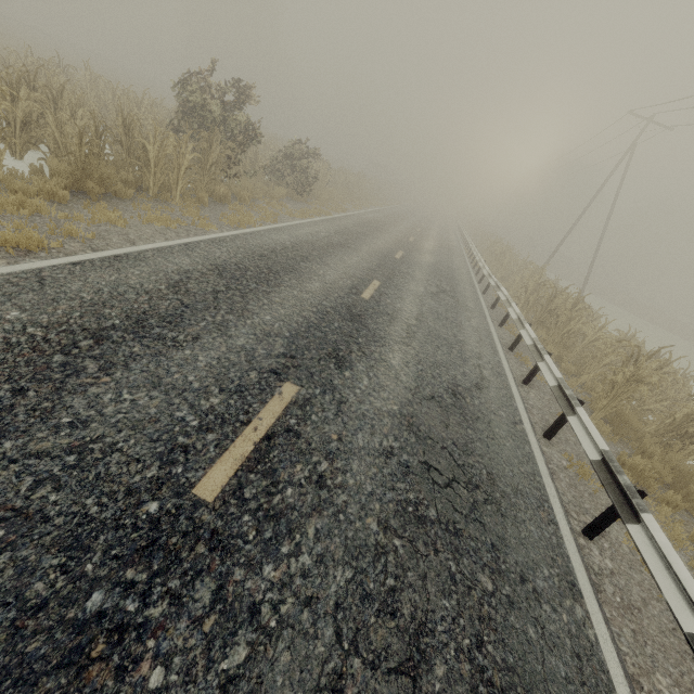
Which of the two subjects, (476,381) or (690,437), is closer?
(476,381)

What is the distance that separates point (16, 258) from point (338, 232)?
9.92 meters

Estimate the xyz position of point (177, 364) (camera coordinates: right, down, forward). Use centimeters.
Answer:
(-181, 19, 370)

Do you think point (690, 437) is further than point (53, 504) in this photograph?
Yes

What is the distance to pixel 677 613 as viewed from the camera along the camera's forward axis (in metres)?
2.81

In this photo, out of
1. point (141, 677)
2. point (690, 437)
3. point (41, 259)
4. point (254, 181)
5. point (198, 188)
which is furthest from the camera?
point (254, 181)

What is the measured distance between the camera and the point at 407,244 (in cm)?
1667

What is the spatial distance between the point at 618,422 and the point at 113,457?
9.05m

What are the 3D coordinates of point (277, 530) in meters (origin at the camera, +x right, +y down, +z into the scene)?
(-0.53, 1.39, 2.62)

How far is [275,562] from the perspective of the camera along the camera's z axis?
2428 millimetres

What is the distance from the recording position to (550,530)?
395 cm

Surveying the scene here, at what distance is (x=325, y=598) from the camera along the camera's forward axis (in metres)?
2.37

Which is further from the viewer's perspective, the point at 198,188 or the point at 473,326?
the point at 198,188

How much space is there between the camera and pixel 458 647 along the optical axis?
246cm

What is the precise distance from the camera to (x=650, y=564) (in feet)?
10.5

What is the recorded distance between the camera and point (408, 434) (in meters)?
4.27

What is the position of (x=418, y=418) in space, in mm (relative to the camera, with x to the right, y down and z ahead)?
(953, 953, 4656)

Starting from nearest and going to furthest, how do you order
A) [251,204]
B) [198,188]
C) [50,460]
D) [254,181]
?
[50,460] → [198,188] → [251,204] → [254,181]

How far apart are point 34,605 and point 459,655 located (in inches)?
103
